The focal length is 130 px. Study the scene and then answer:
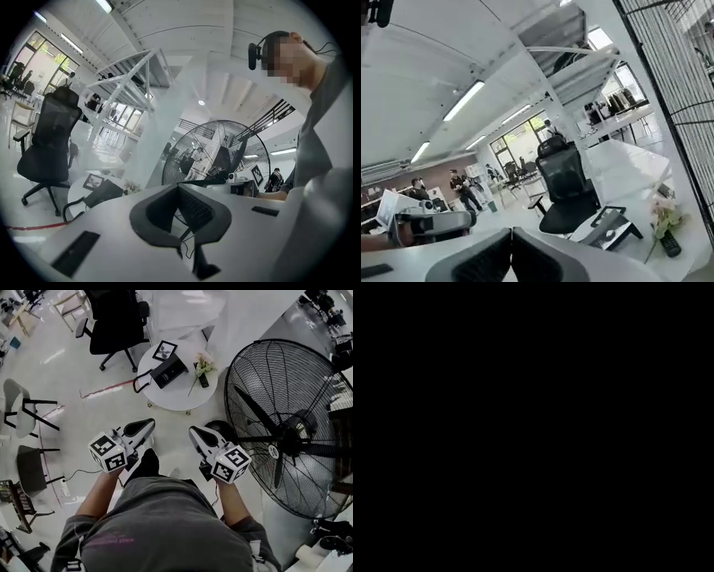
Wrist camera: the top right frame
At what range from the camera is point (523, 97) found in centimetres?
427.6

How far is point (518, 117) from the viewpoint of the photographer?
15.564 feet

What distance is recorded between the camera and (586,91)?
1591 mm

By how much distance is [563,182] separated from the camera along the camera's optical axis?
1425 mm

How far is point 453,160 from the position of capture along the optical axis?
4.381 m

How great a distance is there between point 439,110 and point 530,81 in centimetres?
252.9

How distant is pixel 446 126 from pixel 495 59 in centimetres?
232.1

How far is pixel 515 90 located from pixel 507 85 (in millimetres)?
448

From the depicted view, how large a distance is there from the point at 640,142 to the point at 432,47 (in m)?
4.038

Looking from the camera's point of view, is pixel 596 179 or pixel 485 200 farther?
pixel 485 200

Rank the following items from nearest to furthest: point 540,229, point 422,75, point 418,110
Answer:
point 540,229, point 422,75, point 418,110

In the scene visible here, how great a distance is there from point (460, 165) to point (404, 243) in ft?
16.674

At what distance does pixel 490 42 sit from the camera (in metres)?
1.930

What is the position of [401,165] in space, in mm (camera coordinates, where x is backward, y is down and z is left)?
(-2962, 639, 4304)

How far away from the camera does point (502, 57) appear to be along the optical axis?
2321 mm

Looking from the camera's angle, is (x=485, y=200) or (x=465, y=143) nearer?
(x=485, y=200)

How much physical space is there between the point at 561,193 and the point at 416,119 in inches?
129.38

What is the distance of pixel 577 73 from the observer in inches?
38.54

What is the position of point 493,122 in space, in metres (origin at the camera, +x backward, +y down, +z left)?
(-4.602, -0.655, 1.501)

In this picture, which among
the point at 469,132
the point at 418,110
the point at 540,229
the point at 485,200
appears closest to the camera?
the point at 540,229

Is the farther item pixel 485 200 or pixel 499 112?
pixel 499 112

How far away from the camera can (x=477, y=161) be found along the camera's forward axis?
4584mm

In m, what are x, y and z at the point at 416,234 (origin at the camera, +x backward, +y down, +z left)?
(-0.124, 0.137, 0.180)
